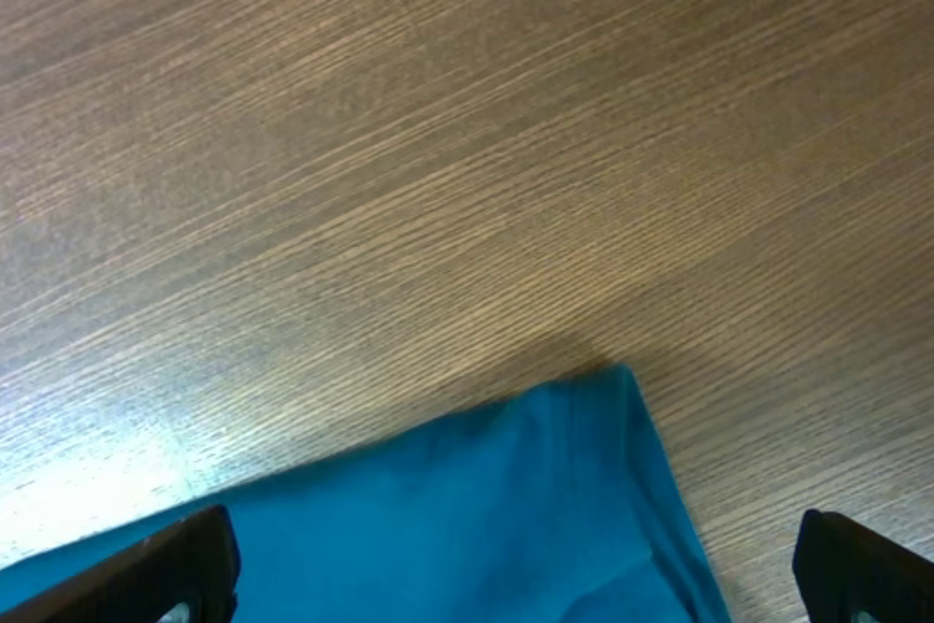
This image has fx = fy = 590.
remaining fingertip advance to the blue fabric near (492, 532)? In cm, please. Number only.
10.1
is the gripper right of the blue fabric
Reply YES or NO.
YES
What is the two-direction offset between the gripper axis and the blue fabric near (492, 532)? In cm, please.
1.5 left and 9.8 down
